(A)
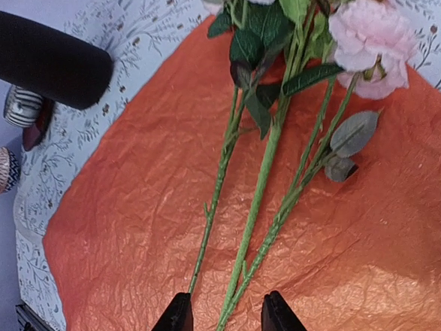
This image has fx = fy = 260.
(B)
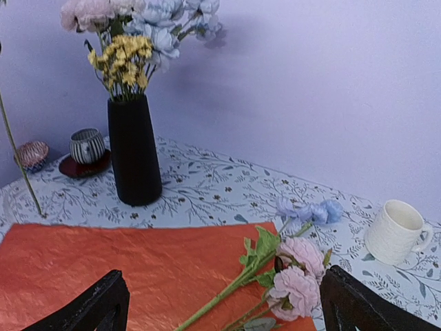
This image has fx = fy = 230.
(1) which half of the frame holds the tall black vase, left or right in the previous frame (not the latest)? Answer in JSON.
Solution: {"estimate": "left"}
